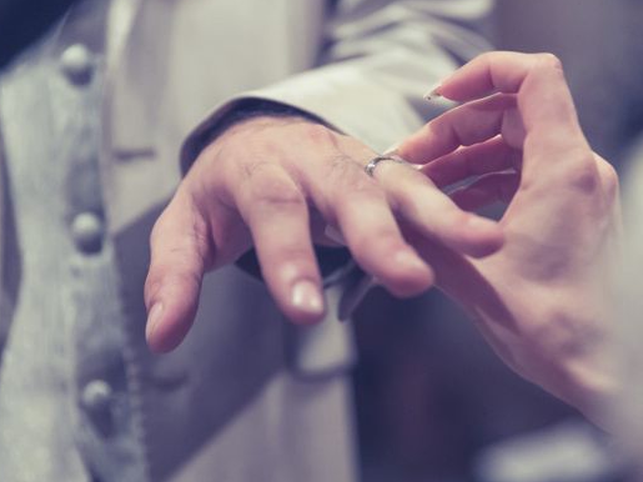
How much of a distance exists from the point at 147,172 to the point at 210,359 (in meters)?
0.14

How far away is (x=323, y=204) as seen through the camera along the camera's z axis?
1.14 feet

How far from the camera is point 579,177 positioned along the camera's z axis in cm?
35

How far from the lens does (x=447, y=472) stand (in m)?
1.78

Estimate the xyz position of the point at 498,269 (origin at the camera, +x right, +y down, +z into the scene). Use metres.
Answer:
(0.08, 0.01, 0.36)

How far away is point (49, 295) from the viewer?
54 cm

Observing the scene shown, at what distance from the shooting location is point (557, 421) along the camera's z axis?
67.7 inches

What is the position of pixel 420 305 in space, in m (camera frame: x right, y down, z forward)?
(0.22, 0.14, 1.83)

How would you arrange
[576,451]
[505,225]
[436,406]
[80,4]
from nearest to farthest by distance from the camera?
1. [505,225]
2. [80,4]
3. [576,451]
4. [436,406]

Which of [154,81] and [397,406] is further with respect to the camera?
[397,406]

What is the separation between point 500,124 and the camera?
0.39m

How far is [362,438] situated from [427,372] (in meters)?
0.21

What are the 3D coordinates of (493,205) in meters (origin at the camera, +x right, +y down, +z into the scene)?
(0.08, -0.02, 0.40)

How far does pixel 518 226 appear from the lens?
35cm

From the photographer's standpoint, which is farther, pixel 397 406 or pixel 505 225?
pixel 397 406

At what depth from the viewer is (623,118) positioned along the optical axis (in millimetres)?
597

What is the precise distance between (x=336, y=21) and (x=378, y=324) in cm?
128

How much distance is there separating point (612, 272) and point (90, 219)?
0.34 m

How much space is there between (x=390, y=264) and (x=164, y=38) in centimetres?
32

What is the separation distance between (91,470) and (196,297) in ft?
0.81

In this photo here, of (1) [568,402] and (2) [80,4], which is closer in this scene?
(1) [568,402]

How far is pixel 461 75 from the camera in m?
0.38

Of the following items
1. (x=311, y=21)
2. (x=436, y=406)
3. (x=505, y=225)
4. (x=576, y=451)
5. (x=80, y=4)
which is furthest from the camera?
(x=436, y=406)
